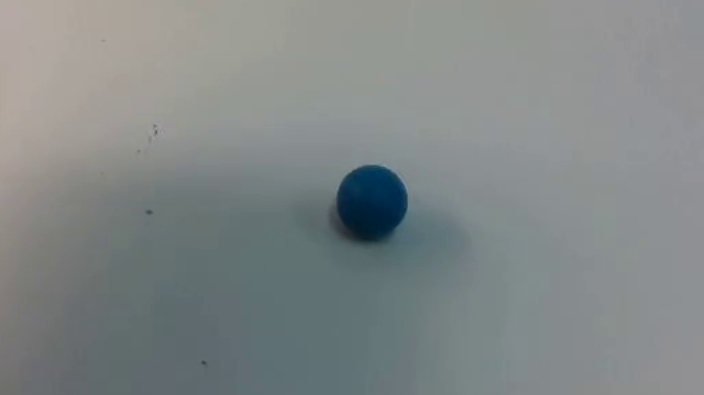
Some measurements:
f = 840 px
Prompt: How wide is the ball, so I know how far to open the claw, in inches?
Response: 1.7 inches

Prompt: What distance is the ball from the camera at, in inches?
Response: 19.2 inches

